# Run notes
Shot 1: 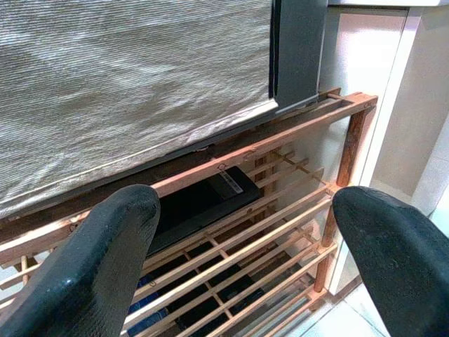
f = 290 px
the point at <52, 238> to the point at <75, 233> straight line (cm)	25.3
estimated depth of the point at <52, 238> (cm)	27.6
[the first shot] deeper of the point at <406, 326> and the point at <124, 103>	point at <124, 103>
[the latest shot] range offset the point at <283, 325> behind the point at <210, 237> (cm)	22.1
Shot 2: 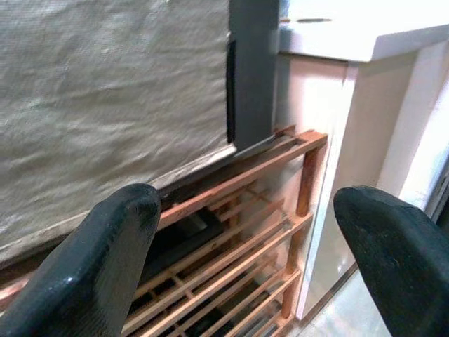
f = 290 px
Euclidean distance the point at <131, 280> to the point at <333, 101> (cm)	47.4
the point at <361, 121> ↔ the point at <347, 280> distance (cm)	57.5
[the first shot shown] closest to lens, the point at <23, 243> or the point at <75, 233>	point at <75, 233>
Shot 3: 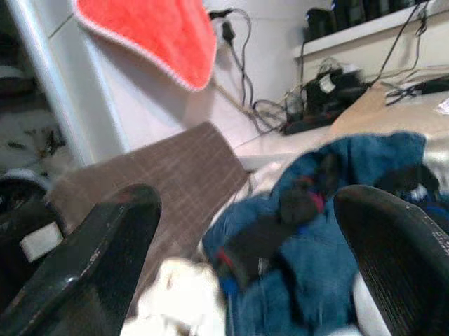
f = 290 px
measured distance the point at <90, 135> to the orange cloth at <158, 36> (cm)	28.1
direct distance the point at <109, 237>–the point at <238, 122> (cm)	84.0
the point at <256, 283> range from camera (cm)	28.0
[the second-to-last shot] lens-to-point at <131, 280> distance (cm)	7.9
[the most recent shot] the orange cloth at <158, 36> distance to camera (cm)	55.4
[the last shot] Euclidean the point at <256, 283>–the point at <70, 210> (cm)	27.3
